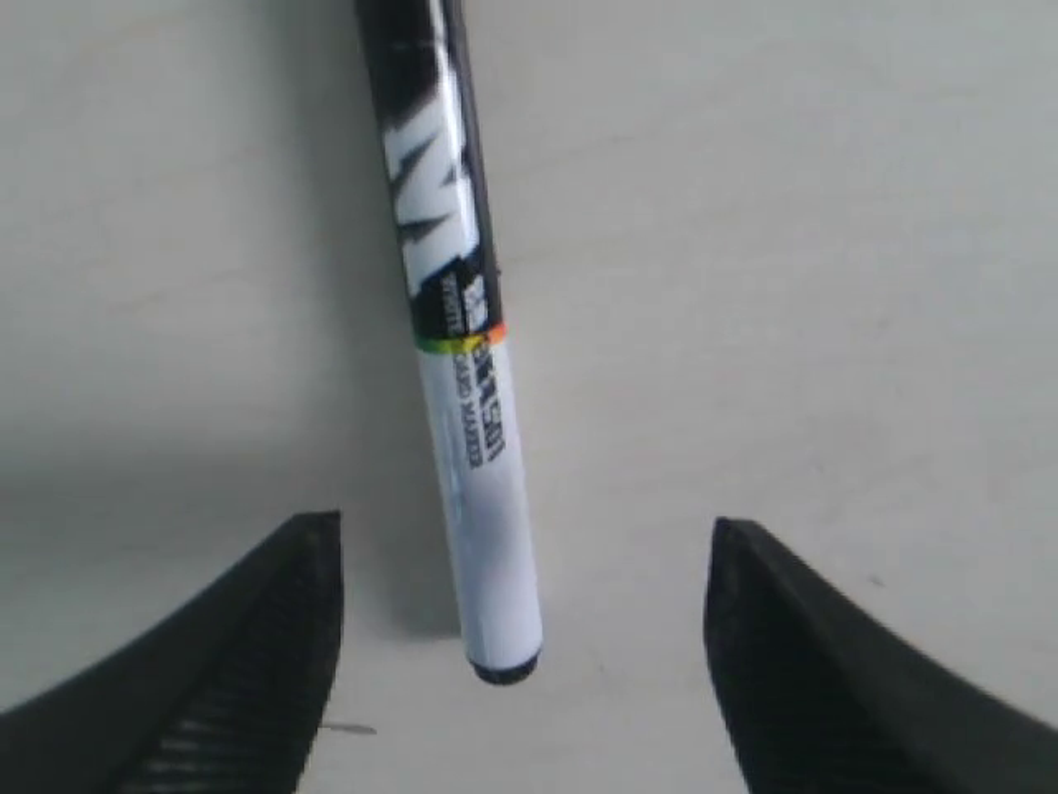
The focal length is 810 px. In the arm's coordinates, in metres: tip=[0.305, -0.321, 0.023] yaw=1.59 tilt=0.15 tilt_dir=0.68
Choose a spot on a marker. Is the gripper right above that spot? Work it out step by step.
Marker: at (475, 465)
Where the gripper would land: (524, 489)
Error right in the picture ≈ -0.009 m
Error up in the picture ≈ 0.006 m
Picture right, in the arm's axes = (cos(yaw), sin(yaw)) = (cos(1.59), sin(1.59)) = (-0.019, 1.000)
Picture up, in the arm's axes = (-sin(yaw), cos(yaw)) = (-1.000, -0.019)
Move = error right × picture right + error up × picture up = -0.009 × (-0.019, 1.000) + 0.006 × (-1.000, -0.019) = (-0.006, -0.009) m
Goal = tip + move = (0.305, -0.321) + (-0.006, -0.009) = (0.299, -0.330) m
Distance to move = √((-0.006)² + (-0.009)²) = 0.011 m
Lined up (within 0.02 m)? 0.011 < 0.02, so yes
